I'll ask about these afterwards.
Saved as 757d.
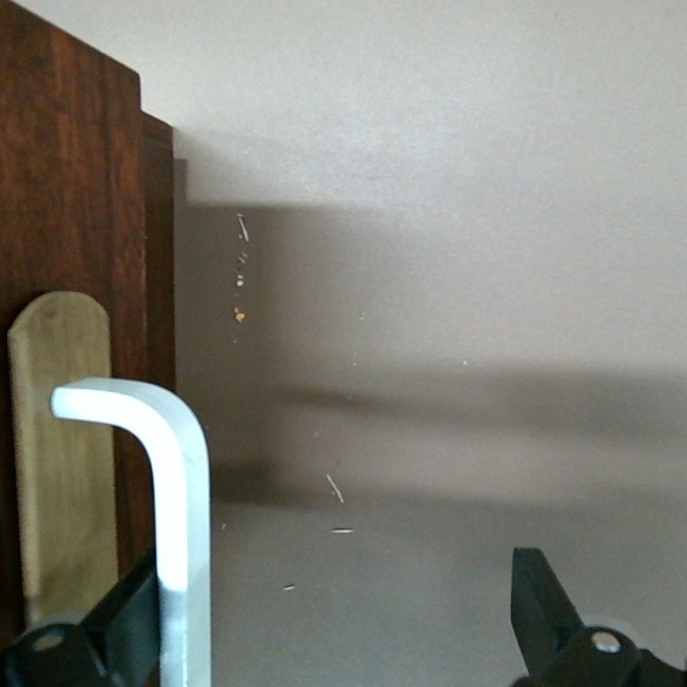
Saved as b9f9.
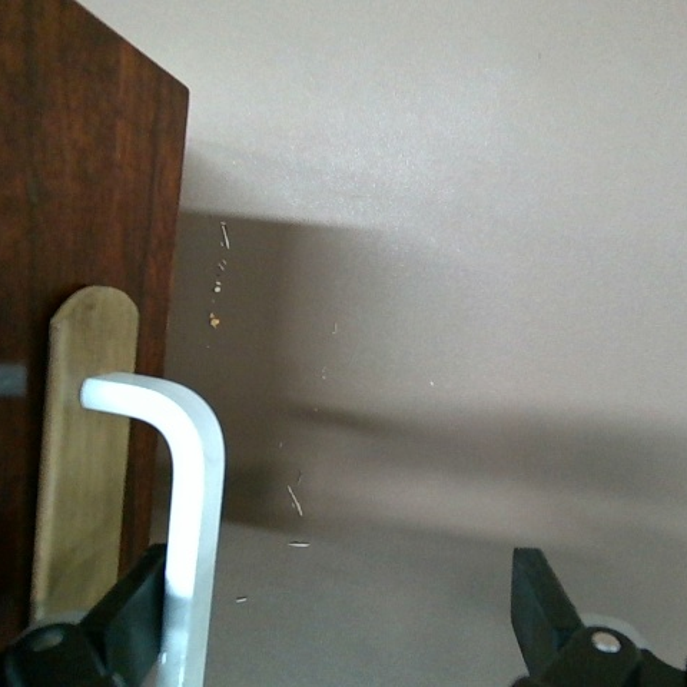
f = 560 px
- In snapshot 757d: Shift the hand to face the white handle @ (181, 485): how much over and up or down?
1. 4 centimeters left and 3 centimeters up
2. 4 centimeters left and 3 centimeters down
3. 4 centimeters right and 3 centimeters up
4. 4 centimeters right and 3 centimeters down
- 1
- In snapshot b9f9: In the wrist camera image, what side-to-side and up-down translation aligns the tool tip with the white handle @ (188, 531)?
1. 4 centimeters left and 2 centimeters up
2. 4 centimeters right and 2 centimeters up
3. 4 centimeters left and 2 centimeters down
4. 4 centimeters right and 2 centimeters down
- 1
